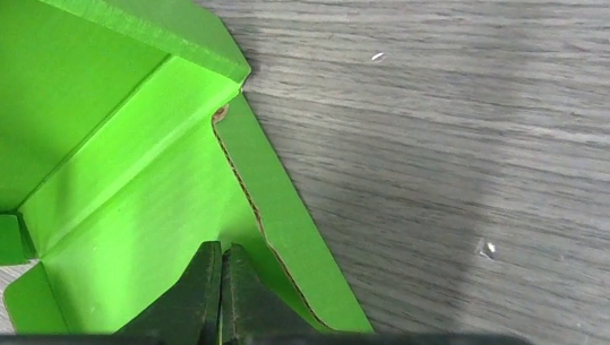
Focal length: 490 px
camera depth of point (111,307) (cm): 16.2
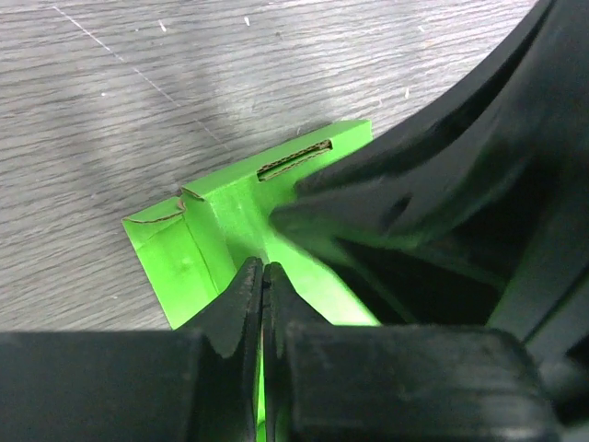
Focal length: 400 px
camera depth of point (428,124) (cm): 9.4
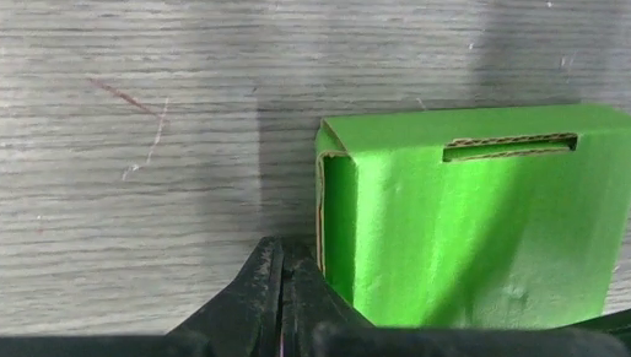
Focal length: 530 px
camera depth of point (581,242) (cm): 14.3
